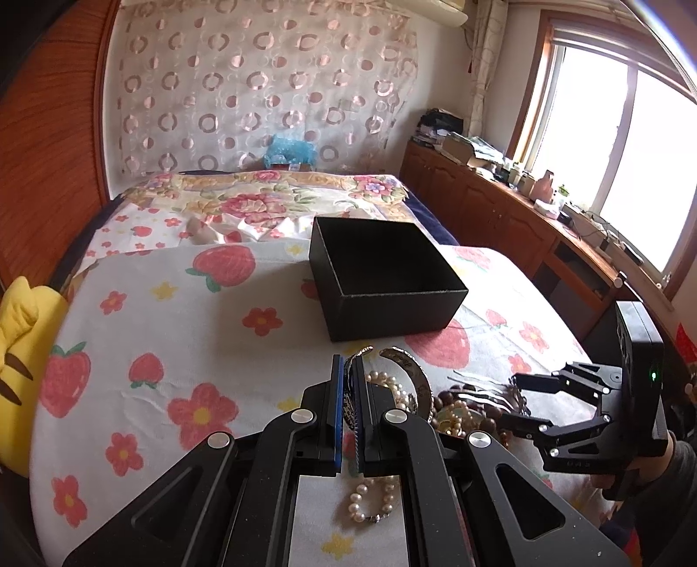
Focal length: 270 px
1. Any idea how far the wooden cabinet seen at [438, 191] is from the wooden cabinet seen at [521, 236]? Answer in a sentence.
From the wooden cabinet seen at [438, 191] to the wooden cabinet seen at [521, 236] it is 770 millimeters.
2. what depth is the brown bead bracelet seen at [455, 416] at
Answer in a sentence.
The z-distance from the camera to the brown bead bracelet seen at [455, 416] is 179 millimeters.
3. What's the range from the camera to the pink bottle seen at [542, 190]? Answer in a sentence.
Along the camera's viewing axis, the pink bottle seen at [542, 190] is 1198 millimeters out.
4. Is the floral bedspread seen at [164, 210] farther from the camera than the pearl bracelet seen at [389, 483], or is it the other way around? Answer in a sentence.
Ranking the floral bedspread seen at [164, 210] and the pearl bracelet seen at [389, 483] by depth, the farther comes out as the floral bedspread.
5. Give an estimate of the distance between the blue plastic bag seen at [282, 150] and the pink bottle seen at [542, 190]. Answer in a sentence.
The distance separating the blue plastic bag seen at [282, 150] and the pink bottle seen at [542, 190] is roughly 1795 millimeters.
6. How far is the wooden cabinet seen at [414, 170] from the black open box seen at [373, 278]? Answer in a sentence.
The wooden cabinet seen at [414, 170] and the black open box seen at [373, 278] are 2024 millimeters apart.
